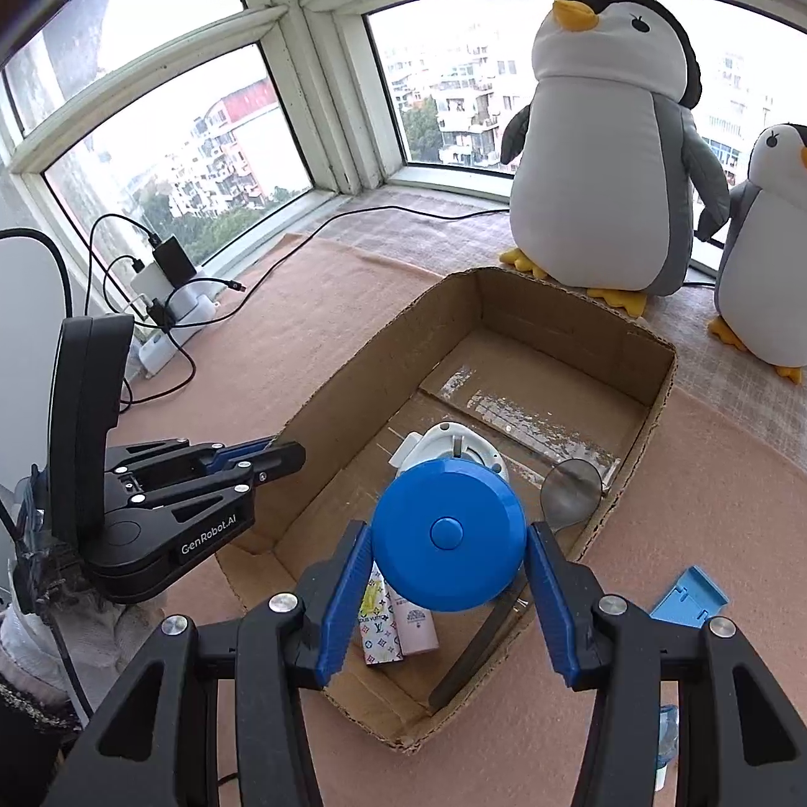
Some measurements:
breadth of the blue round disc: 4.7 centimeters
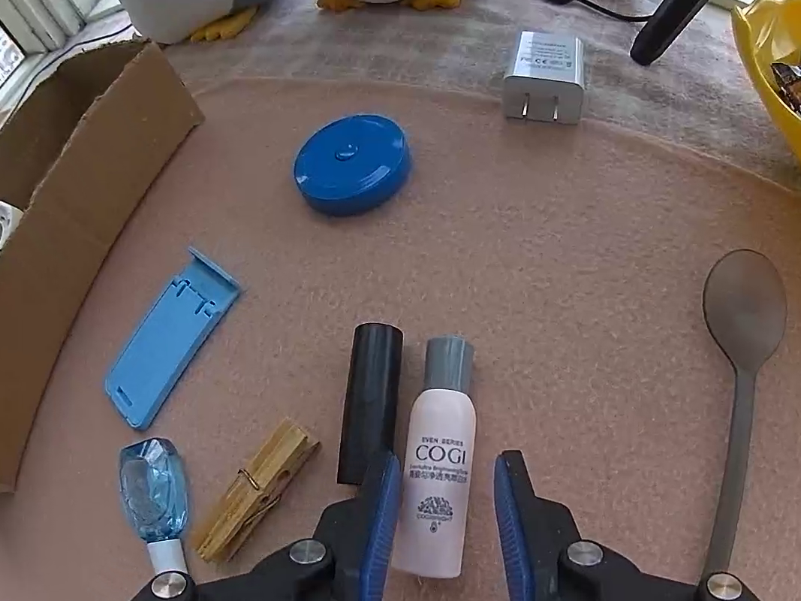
breadth of the bottle located at (432,523): 1.9 centimeters
